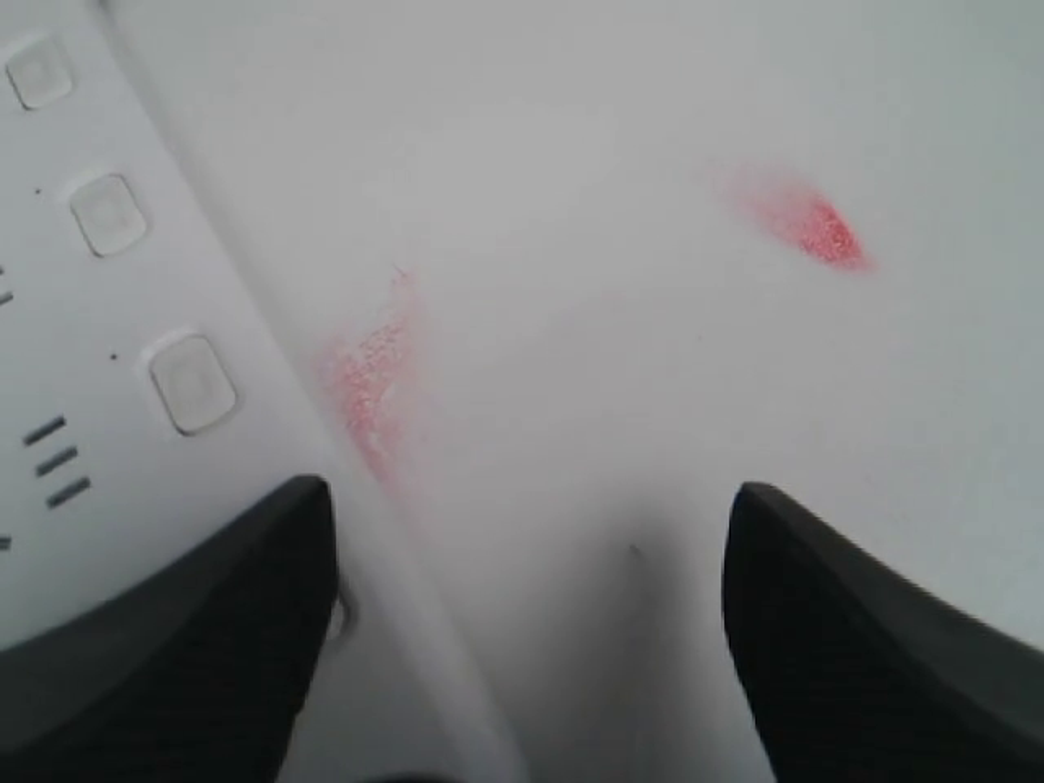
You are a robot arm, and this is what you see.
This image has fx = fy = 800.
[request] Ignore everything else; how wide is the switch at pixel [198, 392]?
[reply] 1.1 centimeters
